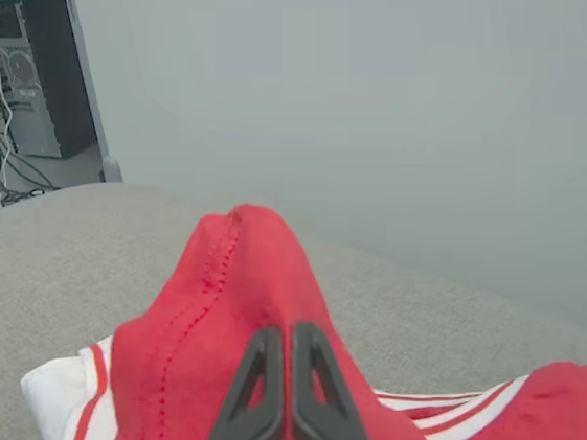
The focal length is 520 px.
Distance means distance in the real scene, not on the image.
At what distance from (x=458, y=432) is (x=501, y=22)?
1.452 feet

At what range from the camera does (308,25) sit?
0.655m

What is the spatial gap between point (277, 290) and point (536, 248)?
0.556 m

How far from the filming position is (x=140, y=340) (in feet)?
0.378

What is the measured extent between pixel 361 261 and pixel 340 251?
0.024 metres

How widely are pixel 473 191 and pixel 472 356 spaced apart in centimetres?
35.3

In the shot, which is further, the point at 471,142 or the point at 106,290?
the point at 471,142

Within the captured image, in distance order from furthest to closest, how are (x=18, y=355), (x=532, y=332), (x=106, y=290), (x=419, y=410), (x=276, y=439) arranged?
1. (x=106, y=290)
2. (x=532, y=332)
3. (x=18, y=355)
4. (x=419, y=410)
5. (x=276, y=439)

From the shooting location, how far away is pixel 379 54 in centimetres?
61.8

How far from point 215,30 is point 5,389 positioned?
585mm

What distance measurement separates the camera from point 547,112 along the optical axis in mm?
539

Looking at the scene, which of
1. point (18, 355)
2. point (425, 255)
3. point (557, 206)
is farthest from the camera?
point (425, 255)

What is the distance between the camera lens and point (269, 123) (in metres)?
0.743

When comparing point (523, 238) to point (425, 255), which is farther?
point (425, 255)

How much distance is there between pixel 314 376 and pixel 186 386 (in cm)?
3.6

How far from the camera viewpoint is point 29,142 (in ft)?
5.500

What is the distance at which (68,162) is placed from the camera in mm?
1685

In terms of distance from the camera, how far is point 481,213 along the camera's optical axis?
2.016ft

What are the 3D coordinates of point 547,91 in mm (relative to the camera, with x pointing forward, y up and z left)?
(532, 124, -249)

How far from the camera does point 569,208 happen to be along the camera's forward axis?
0.557m

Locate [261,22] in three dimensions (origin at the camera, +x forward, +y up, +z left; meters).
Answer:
(0.691, 0.246, 0.042)

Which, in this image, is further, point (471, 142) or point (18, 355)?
point (471, 142)

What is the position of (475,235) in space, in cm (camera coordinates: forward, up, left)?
(62.9, -2.0, -21.8)
